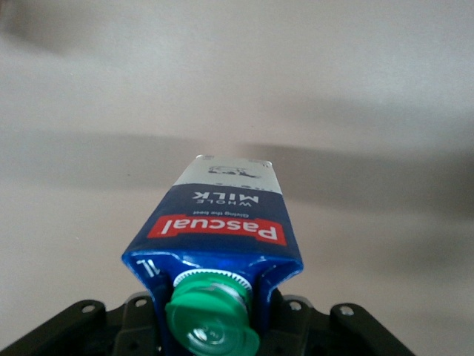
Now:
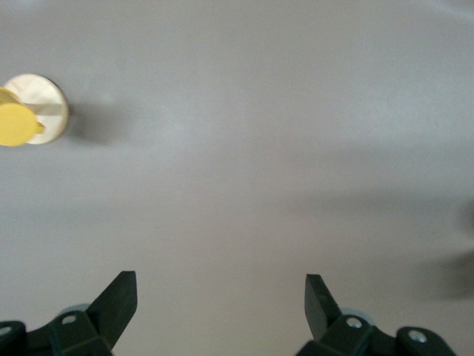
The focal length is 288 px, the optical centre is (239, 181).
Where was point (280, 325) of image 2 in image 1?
hidden
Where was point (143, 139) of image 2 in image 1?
[114, 53]
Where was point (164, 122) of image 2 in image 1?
[145, 32]
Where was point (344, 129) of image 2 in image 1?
[386, 76]
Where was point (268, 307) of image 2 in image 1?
hidden
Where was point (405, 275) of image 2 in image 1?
[412, 257]
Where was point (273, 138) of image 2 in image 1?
[292, 75]
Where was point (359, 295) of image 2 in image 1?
[357, 273]
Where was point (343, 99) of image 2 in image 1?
[394, 34]
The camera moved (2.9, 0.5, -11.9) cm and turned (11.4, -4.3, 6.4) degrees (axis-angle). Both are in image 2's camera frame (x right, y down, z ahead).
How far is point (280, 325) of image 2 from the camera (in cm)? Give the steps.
In image 1: hidden, so can't triangulate
Estimated depth ≈ 59.2 cm
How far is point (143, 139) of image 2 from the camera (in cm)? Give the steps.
In image 1: (114, 53)
Lens distortion: small
With the camera's turn undone = (114, 53) rotated by (-11.4, 4.3, -6.4) degrees = (136, 131)
Parallax in y = 131 − 139 = -8 px, too small to triangulate
Estimated depth ≈ 54.9 cm
